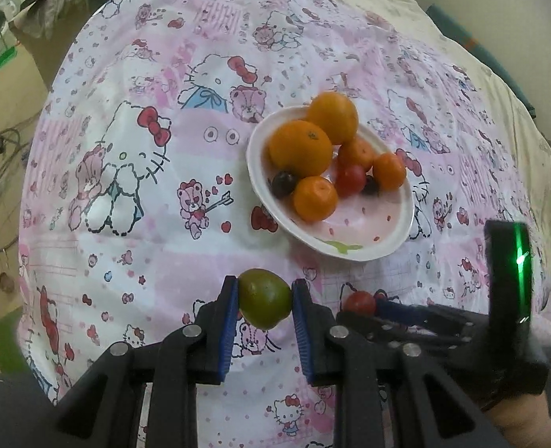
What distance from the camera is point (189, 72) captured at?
25.2 centimetres

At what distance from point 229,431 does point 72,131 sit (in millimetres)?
342

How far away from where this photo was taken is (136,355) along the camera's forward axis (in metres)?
0.063

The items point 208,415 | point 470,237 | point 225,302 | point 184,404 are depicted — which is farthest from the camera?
point 470,237

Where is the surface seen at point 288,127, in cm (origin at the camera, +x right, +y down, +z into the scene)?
(1.3, -9.3, 22.3)

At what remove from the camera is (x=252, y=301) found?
0.115 m

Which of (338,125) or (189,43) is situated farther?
(189,43)

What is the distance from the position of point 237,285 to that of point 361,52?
50.8 cm

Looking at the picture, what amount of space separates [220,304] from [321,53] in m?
0.445

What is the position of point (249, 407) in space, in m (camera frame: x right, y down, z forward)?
(-0.019, 0.145, 0.152)

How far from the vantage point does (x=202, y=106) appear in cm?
23.7

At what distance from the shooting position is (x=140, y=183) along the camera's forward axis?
0.586 ft

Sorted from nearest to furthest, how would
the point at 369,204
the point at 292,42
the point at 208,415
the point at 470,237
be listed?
the point at 208,415, the point at 369,204, the point at 470,237, the point at 292,42

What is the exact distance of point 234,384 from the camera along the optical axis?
0.520ft

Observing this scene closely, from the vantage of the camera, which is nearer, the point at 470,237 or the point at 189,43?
the point at 189,43

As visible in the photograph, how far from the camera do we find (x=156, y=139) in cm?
20.1

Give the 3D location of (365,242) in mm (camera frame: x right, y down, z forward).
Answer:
(90, 19, 234)

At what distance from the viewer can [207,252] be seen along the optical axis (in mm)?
196

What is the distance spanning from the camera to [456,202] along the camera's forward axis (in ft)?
1.028

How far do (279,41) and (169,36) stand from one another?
0.606ft

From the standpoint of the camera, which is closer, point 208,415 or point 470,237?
point 208,415

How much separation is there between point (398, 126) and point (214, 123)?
28.5 cm

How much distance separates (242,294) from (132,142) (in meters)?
0.170
